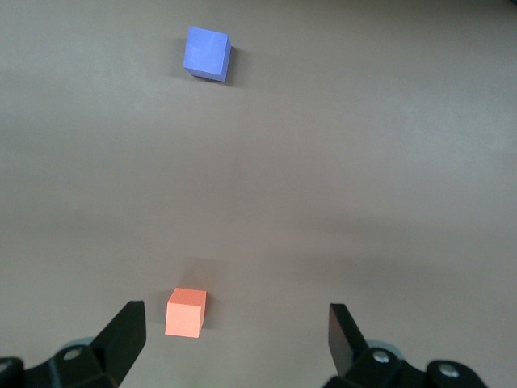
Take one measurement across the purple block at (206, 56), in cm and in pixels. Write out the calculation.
True size: about 7.2 cm
Opposite edges: (202, 78), (212, 30)
Apparent size = sqrt((212 - 202)^2 + (78 - 30)^2) = 49 px
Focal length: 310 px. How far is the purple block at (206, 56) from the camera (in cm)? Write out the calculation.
Depth = focal length * true size / apparent size = 310 * 7.2 / 49 = 45.6 cm
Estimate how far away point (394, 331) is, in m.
0.626
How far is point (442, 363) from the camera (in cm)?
9.8
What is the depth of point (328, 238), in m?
0.589
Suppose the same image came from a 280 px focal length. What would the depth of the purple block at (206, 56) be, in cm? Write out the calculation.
Depth = focal length * true size / apparent size = 280 * 7.2 / 49 = 41.1 cm
